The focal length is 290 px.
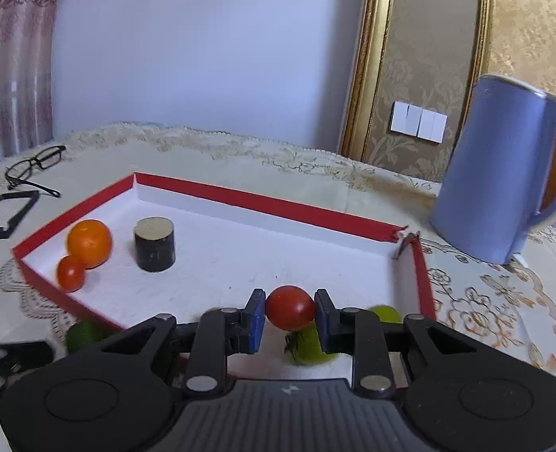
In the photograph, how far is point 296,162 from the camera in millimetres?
515

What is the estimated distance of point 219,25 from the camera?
0.769m

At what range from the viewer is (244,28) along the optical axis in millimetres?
767

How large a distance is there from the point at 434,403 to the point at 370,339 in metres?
0.031

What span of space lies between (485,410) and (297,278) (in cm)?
20.5

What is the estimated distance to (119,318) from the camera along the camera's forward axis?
0.178 meters

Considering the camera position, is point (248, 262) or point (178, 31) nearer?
point (248, 262)

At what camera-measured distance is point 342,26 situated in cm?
72.8

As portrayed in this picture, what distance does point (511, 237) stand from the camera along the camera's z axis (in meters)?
0.282

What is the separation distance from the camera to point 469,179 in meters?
0.302

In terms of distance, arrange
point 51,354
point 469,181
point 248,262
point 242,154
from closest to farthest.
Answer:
point 51,354
point 248,262
point 469,181
point 242,154

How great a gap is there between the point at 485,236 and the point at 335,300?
223mm

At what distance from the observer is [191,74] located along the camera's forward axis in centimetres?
85.0

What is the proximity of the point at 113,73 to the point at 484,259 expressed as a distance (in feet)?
3.917

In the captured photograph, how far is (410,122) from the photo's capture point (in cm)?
75.1

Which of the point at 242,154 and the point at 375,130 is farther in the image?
the point at 375,130

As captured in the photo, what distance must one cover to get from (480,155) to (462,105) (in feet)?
1.926

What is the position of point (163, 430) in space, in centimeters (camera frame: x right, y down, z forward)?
(-2.1, 3.7, 4.2)

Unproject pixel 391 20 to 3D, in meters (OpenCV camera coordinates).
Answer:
(0.308, -0.572, 0.632)

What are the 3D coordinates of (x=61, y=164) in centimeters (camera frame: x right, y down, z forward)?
(-39.2, -11.0, 42.1)

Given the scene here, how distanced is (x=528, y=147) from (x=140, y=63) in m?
1.086

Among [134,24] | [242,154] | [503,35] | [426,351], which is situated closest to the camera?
[426,351]

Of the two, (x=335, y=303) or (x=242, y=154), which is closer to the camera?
(x=335, y=303)
